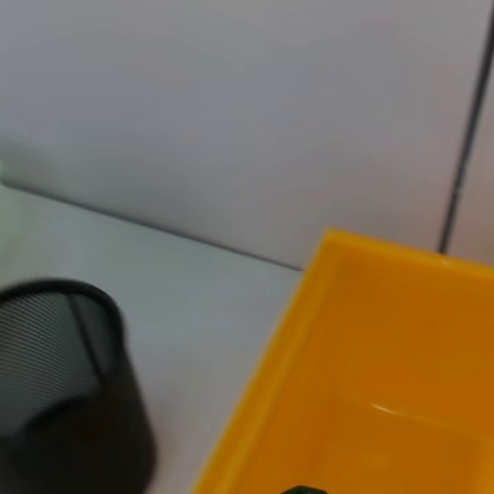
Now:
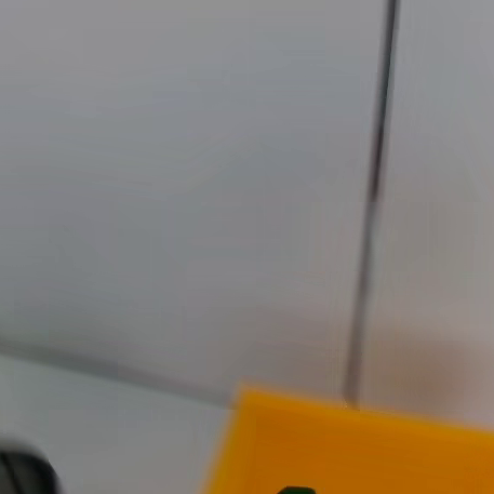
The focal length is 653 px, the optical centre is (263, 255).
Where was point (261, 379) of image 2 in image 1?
hidden
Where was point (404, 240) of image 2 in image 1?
out of view
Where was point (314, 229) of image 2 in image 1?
[416, 67]
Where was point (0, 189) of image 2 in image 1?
[65, 22]
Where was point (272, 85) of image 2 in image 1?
out of view
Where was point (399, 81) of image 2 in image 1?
out of view
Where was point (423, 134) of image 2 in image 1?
out of view
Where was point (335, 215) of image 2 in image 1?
[445, 48]
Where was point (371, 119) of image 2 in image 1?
out of view
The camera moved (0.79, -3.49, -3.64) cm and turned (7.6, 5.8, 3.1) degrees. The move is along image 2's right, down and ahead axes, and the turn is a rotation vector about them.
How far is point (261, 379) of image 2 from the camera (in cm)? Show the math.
Same point in image 1: hidden, so can't triangulate
Depth ≈ 45.2 cm
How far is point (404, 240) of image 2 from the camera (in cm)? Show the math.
Same point in image 1: out of view, so can't triangulate
Depth ≈ 34.4 cm
